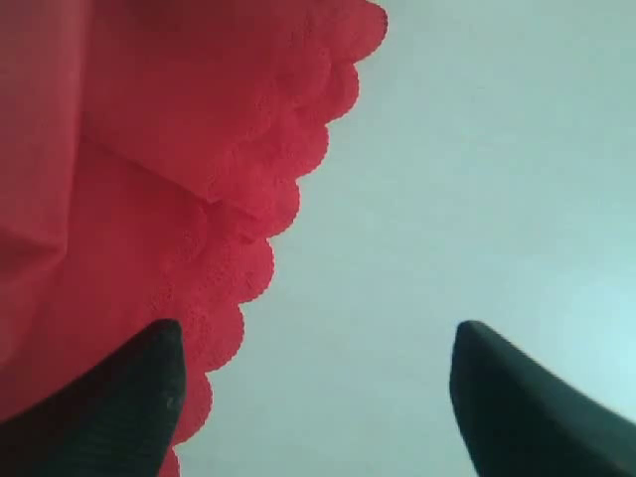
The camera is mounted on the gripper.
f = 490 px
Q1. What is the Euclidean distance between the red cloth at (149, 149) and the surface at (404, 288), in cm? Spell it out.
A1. fifteen centimetres

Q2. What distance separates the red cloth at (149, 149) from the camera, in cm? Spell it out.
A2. twenty-four centimetres

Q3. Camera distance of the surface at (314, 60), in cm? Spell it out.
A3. twenty-six centimetres

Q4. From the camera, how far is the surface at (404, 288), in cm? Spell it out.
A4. twenty-seven centimetres

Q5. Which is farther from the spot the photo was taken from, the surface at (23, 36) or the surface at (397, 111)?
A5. the surface at (397, 111)

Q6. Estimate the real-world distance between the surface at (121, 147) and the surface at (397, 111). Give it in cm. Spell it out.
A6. fifteen centimetres

